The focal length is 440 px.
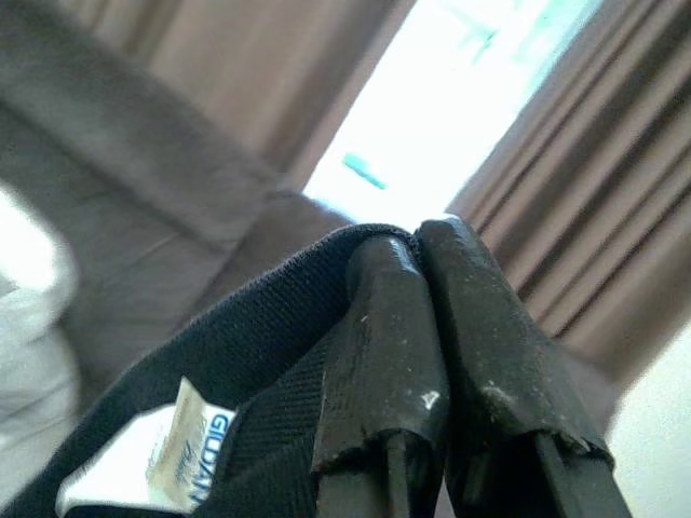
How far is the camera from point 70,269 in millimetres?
763

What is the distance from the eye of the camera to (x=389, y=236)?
9.4 cm

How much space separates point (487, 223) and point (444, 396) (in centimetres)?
108.8

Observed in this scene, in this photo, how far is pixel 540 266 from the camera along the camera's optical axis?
3.436ft

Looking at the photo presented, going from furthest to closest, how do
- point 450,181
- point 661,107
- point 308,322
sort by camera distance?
point 450,181
point 661,107
point 308,322

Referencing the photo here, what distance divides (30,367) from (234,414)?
569mm

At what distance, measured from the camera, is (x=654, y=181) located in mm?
930

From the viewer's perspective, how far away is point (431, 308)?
6.7cm

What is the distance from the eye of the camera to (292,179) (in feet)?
3.485

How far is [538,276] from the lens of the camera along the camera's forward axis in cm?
105.6

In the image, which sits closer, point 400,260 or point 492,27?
point 400,260

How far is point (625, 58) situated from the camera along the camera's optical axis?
0.903 meters

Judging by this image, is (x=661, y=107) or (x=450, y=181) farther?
(x=450, y=181)

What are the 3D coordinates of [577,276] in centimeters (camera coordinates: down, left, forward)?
(5.0, -53.5, 100.6)

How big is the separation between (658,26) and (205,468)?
1137mm

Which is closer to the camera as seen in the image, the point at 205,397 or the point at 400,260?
the point at 400,260

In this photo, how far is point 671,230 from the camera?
95.3 cm

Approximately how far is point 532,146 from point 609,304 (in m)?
0.410

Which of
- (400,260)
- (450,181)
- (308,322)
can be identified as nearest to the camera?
(400,260)

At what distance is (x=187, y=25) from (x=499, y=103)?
0.761 metres

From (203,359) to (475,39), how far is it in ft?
3.653

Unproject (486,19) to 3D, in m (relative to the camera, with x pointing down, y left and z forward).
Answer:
(-0.548, -0.326, 1.009)

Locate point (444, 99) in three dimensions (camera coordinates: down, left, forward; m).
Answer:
(-0.382, -0.241, 1.068)
